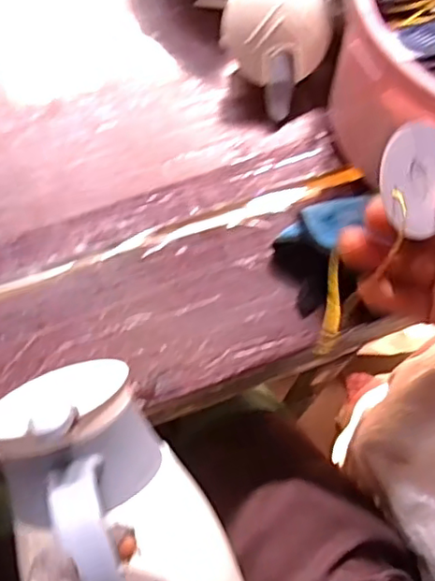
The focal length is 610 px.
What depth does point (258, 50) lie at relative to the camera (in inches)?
20.14

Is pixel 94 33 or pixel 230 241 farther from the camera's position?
pixel 94 33

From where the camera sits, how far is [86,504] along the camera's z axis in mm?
289

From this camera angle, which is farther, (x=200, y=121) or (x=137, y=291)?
(x=200, y=121)

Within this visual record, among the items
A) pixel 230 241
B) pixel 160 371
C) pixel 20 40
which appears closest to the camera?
pixel 160 371

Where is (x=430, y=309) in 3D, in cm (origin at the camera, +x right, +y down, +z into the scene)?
(11.5, 1.1, 33.2)

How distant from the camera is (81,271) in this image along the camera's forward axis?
0.463 m

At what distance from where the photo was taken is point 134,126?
0.527 metres

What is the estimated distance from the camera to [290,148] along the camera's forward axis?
530mm

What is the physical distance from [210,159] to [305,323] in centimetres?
16.2

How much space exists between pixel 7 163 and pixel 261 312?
23.9 cm

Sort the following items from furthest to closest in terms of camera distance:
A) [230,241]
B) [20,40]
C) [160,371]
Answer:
[20,40] → [230,241] → [160,371]

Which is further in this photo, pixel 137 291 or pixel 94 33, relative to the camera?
pixel 94 33

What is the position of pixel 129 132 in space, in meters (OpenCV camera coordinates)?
(-0.074, -0.132, 0.524)

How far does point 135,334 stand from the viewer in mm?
447

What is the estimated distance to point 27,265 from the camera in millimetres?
463

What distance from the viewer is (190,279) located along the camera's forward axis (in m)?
0.463

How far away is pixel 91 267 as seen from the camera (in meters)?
0.464

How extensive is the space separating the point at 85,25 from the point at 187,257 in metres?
0.252

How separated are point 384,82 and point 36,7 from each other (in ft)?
1.117

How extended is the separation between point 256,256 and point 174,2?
0.273 metres

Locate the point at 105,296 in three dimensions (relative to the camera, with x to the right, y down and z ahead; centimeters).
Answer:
(-8.4, 0.5, 45.4)

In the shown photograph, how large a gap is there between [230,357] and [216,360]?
11 millimetres
